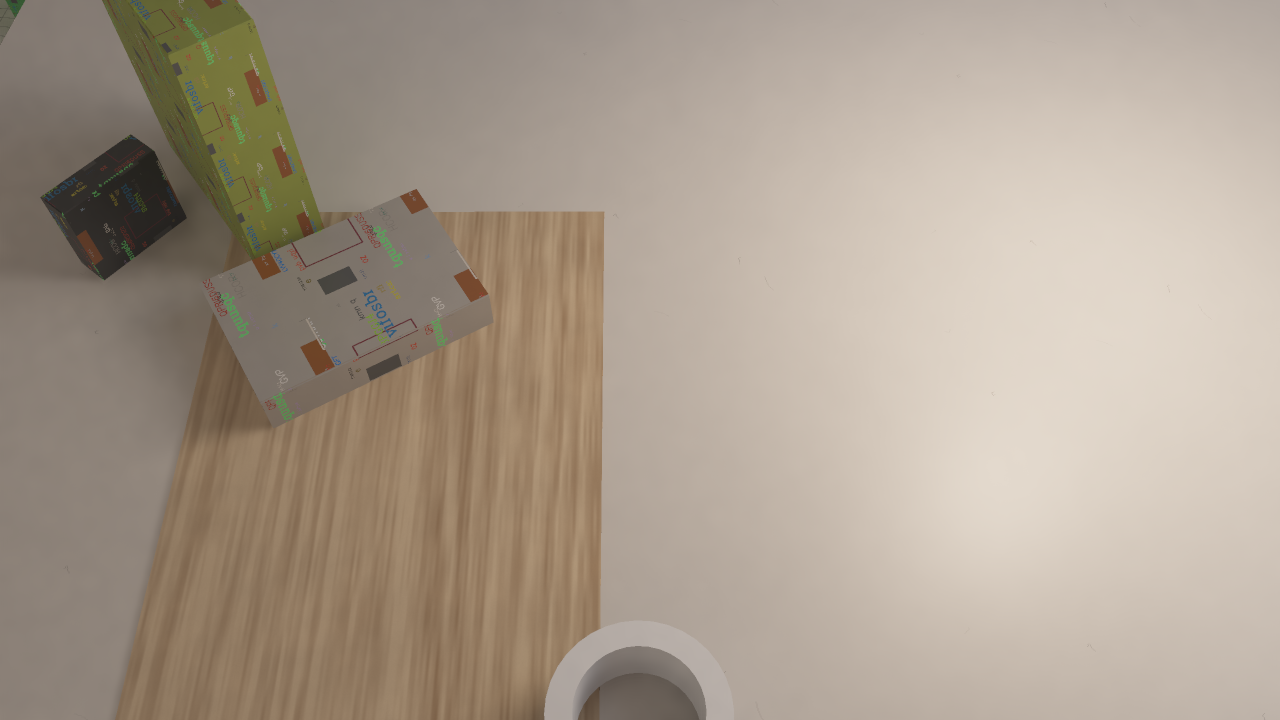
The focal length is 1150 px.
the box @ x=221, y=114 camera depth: 29.6 in.
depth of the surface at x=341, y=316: 32.1 in.
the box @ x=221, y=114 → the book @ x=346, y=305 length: 6.0 in.
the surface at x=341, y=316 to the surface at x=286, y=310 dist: 1.6 in.
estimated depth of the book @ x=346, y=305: 32.3 in.
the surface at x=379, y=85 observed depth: 39.2 in.
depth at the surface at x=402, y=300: 32.4 in.
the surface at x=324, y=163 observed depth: 37.2 in.
